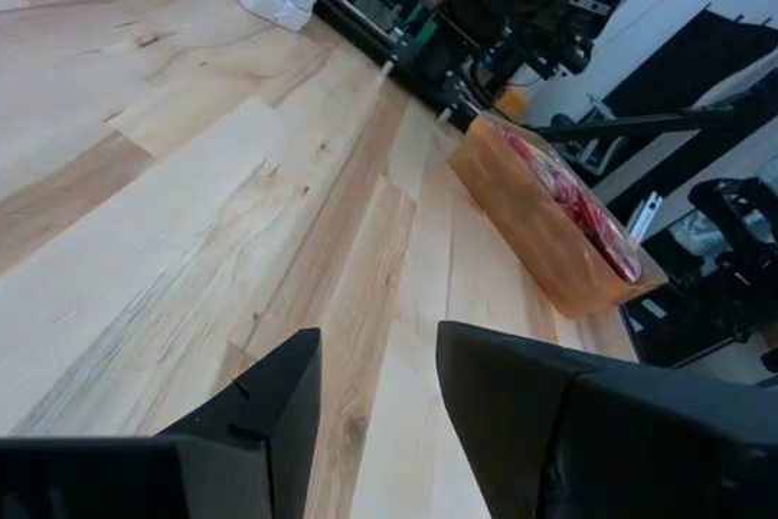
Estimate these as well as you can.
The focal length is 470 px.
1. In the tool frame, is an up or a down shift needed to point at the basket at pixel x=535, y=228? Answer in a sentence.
Move down.
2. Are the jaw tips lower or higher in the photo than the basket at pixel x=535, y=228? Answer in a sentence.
The jaw tips are lower in the photo.
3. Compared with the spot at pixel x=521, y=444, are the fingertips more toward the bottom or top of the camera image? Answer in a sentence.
The fingertips are closer to the top edge than the spot at pixel x=521, y=444.
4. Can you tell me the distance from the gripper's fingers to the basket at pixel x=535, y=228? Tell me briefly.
Around 44.5 cm, I'd say.
